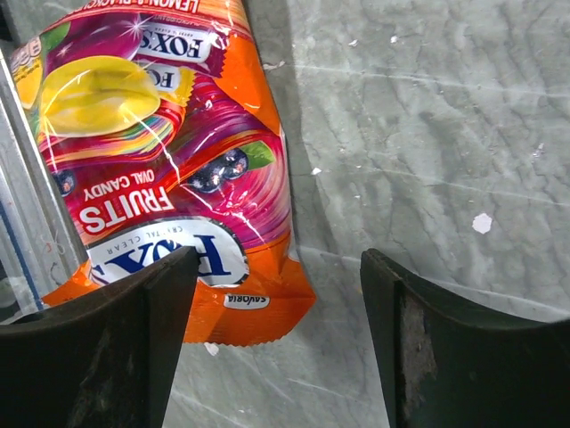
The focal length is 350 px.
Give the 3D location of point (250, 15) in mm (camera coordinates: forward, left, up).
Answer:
(147, 17, 83)

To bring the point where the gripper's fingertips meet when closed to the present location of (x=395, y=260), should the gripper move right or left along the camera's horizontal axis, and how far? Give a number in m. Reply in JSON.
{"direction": "right", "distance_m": 0.047}

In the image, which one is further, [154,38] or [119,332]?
[154,38]

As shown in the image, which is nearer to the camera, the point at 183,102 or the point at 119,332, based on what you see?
the point at 119,332

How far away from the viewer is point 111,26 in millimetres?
132

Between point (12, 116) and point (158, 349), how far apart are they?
0.217 meters

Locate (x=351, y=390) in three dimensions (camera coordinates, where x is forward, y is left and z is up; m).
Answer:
(0.175, -0.030, -0.089)

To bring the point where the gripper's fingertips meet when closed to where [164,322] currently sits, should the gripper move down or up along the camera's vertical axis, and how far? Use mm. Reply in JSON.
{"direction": "down", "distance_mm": 18}

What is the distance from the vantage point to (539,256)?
12.7cm

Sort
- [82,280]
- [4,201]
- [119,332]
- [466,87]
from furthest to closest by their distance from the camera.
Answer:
1. [4,201]
2. [82,280]
3. [466,87]
4. [119,332]

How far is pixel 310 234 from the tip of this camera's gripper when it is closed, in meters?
0.018

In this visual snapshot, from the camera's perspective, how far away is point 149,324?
3.78 inches

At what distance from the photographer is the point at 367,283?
0.462 feet

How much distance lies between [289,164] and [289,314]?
0.064 metres

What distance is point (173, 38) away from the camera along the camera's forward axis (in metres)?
0.129

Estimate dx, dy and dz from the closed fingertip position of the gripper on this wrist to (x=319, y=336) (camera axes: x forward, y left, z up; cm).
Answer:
(2.4, -1.7, -4.5)

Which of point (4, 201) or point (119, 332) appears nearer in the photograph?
point (119, 332)

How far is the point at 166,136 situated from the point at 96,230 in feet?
0.172

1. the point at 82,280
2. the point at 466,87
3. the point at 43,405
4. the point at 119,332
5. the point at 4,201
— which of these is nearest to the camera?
the point at 43,405

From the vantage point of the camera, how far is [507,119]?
12.0cm

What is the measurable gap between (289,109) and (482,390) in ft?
0.399

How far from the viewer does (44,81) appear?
0.143m

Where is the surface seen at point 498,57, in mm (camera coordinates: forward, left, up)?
(117, -70, 52)

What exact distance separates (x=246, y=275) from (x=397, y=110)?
87mm

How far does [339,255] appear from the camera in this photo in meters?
0.158

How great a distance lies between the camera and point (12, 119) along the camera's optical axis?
23.0 cm

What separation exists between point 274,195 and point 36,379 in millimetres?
95
